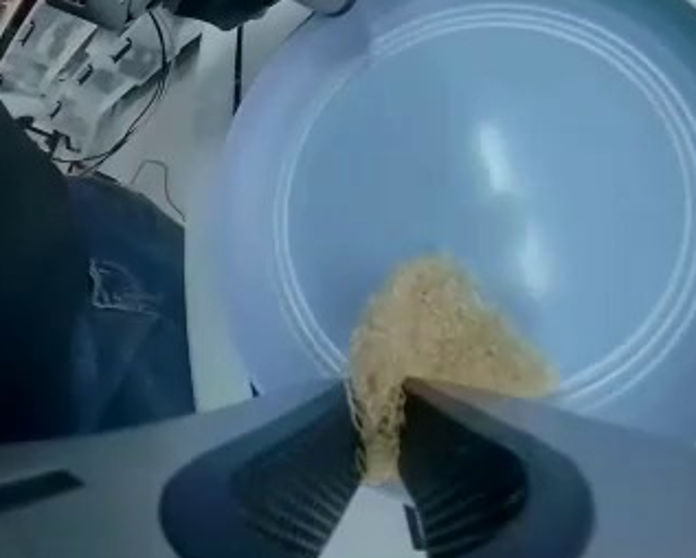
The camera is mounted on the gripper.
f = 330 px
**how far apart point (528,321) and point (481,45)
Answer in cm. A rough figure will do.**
13

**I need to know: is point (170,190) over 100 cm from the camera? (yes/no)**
yes

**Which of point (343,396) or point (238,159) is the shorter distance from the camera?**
point (343,396)

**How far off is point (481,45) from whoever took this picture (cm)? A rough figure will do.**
13

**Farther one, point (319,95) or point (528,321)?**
point (319,95)

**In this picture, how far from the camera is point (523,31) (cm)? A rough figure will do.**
12

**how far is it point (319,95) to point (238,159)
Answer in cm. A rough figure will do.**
6

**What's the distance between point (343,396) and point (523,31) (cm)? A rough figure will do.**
18

